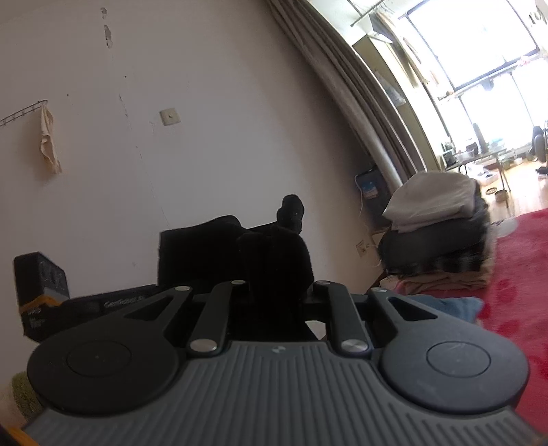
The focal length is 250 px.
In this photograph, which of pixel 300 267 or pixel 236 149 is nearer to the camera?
pixel 300 267

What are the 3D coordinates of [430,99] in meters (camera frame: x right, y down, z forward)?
(1.451, -1.093, 1.981)

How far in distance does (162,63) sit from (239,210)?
0.863 meters

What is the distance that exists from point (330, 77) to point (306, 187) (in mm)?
766

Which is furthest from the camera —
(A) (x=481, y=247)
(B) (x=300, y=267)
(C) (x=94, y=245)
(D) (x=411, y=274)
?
(C) (x=94, y=245)

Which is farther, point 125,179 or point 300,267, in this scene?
point 125,179

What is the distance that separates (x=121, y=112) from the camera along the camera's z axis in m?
0.915

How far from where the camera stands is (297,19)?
4.829 ft

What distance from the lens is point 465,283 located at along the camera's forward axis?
0.397 meters

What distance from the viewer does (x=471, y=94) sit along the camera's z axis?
209.7 cm

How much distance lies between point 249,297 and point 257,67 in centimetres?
159.2

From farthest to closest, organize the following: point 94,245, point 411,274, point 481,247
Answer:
point 94,245 > point 411,274 > point 481,247

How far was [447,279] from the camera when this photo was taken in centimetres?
42.9

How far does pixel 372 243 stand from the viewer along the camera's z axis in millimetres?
1603

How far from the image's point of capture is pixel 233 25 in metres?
1.349

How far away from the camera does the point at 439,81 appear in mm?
2144

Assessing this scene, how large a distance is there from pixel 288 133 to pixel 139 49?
97.4cm

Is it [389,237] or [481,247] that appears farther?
[389,237]

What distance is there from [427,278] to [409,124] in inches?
57.39

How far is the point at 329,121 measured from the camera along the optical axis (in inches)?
63.72

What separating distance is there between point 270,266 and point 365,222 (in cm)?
160.4

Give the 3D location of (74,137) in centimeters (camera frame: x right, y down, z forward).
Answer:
(-85.1, -31.7, 78.3)

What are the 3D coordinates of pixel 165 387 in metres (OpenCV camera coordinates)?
(-0.024, 0.037, 0.042)
